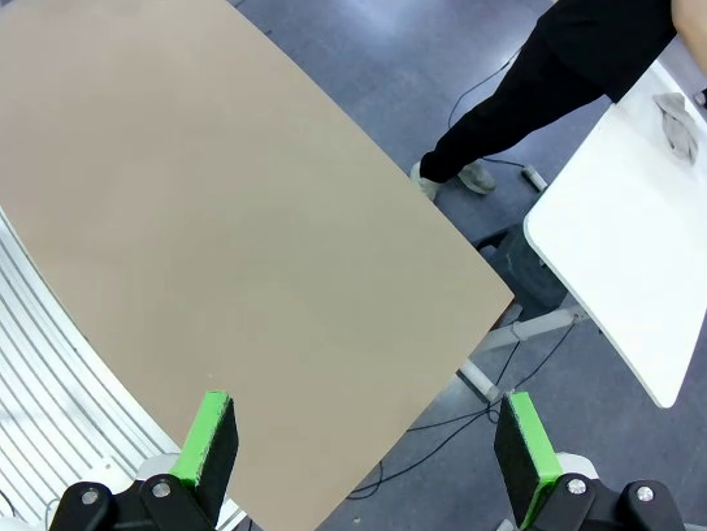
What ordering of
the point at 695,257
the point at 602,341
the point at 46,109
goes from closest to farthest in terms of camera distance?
the point at 46,109 < the point at 695,257 < the point at 602,341

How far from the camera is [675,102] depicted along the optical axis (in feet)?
4.292

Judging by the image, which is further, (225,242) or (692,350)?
(692,350)

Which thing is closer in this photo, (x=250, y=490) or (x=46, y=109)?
(x=250, y=490)

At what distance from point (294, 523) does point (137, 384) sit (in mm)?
308

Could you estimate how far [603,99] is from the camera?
105.42 inches

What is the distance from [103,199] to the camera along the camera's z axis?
2.233 ft

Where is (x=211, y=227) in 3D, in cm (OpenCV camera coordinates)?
(-22.5, -6.1, 72.2)

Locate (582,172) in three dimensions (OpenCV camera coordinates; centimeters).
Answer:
(55.7, -22.9, 104.1)

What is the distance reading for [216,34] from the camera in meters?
0.841

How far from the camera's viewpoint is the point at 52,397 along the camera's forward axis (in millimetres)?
683

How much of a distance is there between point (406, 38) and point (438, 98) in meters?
0.399

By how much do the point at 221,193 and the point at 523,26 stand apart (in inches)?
106.55

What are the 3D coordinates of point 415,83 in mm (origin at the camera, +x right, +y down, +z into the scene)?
(297, -876, 2149)

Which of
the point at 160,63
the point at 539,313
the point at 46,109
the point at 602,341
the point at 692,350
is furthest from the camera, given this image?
the point at 602,341

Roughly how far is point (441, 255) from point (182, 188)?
461mm

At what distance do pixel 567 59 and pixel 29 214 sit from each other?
1.257 meters

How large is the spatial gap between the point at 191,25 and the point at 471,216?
1.461m

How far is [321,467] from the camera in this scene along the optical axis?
659 mm

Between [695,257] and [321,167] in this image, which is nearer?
[321,167]

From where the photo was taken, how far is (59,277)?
0.624 metres

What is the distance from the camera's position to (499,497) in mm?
1655

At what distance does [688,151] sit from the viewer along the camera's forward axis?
1.249m
